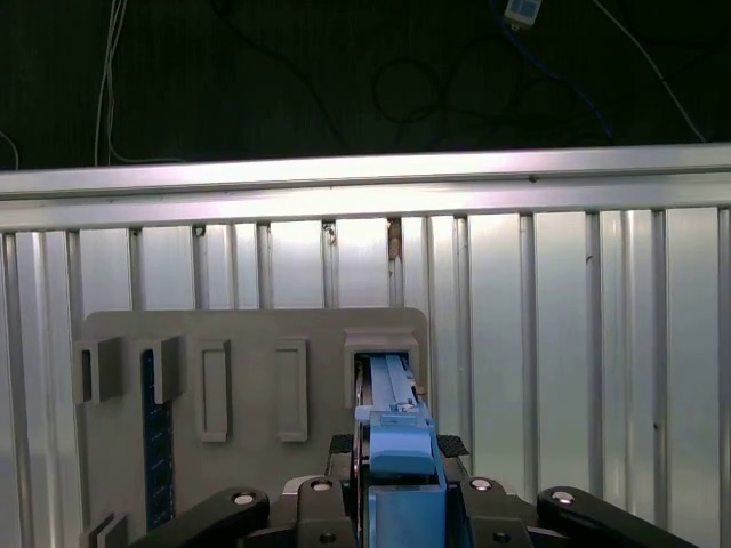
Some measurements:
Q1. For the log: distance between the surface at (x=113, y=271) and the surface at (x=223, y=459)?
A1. roughly 13.4 centimetres

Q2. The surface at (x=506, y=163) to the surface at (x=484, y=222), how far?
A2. roughly 3.7 centimetres

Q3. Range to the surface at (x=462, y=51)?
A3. roughly 108.0 centimetres

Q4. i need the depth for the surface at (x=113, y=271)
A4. roughly 27.8 centimetres

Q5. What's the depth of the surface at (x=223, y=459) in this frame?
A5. roughly 27.1 centimetres

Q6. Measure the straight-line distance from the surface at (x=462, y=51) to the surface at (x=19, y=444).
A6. roughly 112.7 centimetres

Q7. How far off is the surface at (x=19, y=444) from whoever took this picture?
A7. roughly 28.2 centimetres

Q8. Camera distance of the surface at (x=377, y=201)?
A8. roughly 27.5 centimetres

